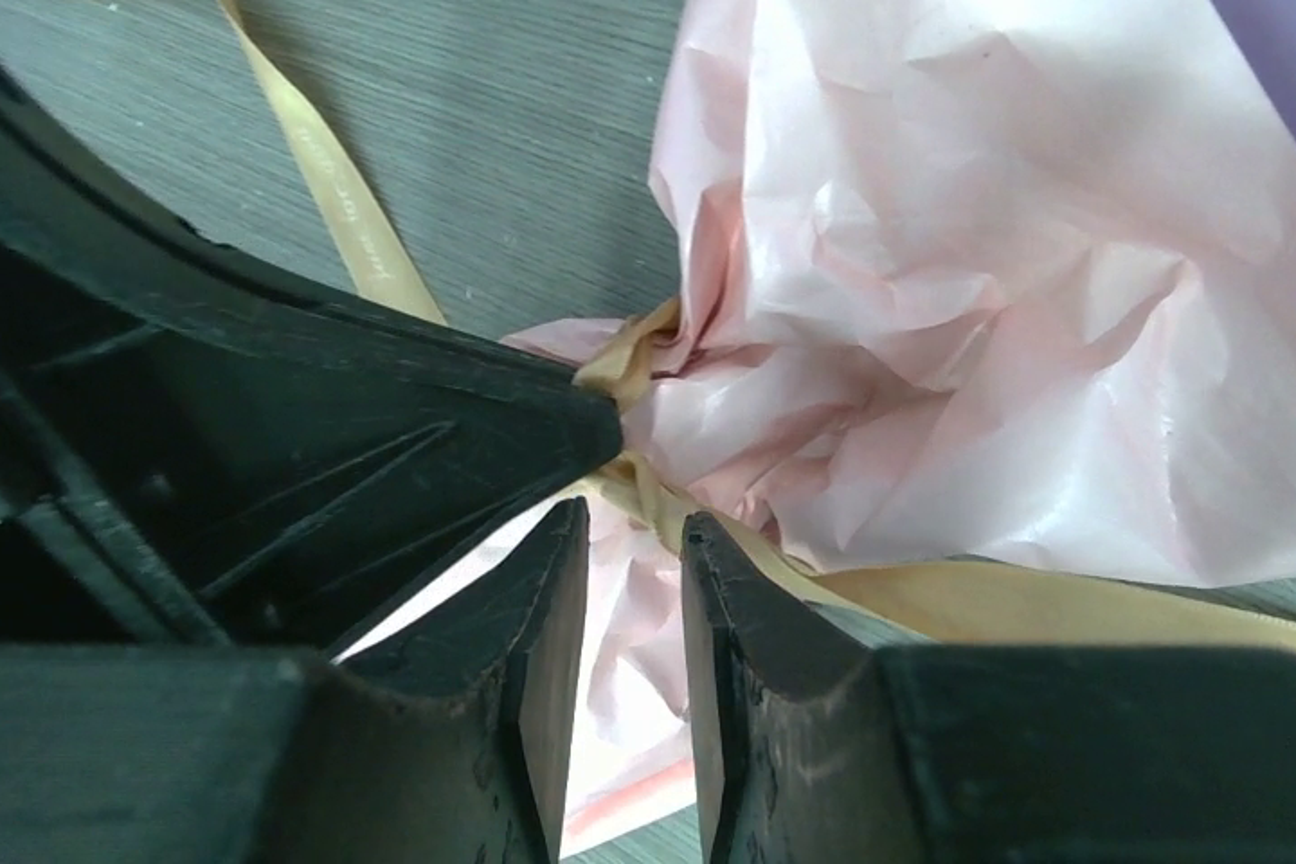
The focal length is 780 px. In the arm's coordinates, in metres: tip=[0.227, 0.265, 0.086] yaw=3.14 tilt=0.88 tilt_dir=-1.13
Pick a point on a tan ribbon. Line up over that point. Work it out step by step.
Tan ribbon: pixel (963, 602)
Spot straight below the gripper: (668, 507)
Gap right in the picture ~ 0.054 m
Gap up in the picture ~ -0.029 m
Picture right, in the arm's axes = (cos(yaw), sin(yaw)) = (cos(3.14), sin(3.14)) = (-1.000, 0.002)
Picture up, in the arm's axes = (-sin(yaw), cos(yaw)) = (-0.002, -1.000)
Move = gap right * picture right + gap up * picture up = 0.054 * (-1.000, 0.002) + (-0.029) * (-0.002, -1.000) = (-0.054, 0.029) m
New position = tip + move = (0.227, 0.265) + (-0.054, 0.029) = (0.173, 0.294) m
Distance to move = sqrt((-0.054)**2 + 0.029**2) = 0.061 m
Lined up to begin with (within 0.02 m)? 0.061 >= 0.02, so no
